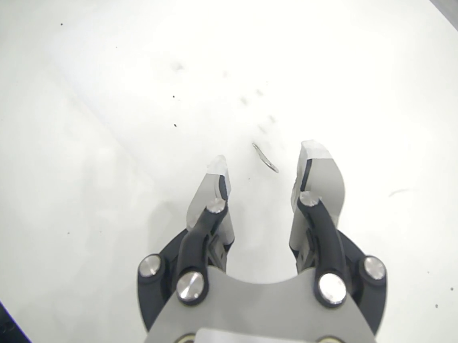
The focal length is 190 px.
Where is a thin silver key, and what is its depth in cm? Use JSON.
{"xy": [265, 158], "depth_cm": 16.0}
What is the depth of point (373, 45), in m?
0.216
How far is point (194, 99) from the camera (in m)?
0.161
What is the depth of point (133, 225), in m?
0.133
